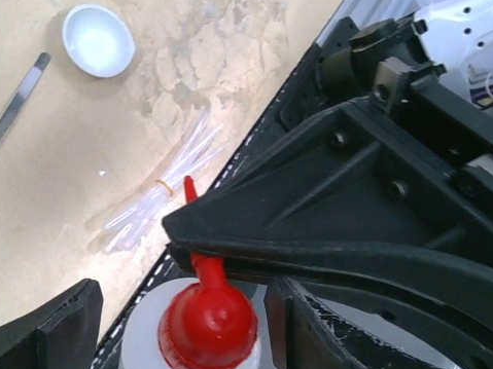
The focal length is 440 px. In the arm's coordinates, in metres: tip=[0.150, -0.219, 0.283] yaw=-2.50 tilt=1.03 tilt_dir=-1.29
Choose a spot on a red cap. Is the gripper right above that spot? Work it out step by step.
Red cap: pixel (208, 323)
Going straight down, the gripper lands at: (190, 288)
Offset right in the picture ≈ 0.001 m
Offset up in the picture ≈ -0.011 m
Picture right, in the arm's axes = (cos(yaw), sin(yaw)) = (cos(-2.50), sin(-2.50)) = (-0.801, -0.598)
Picture up, in the arm's axes = (-sin(yaw), cos(yaw)) = (0.598, -0.801)
Move = offset right × picture right + offset up × picture up = 0.001 × (-0.801, -0.598) + (-0.011) × (0.598, -0.801) = (-0.007, 0.008) m
New position = tip + move = (0.150, -0.219) + (-0.007, 0.008) = (0.143, -0.211) m
Length of the move = √((-0.007)² + 0.008²) = 0.011 m
Lined up (within 0.02 m)? 0.011 < 0.02, so yes
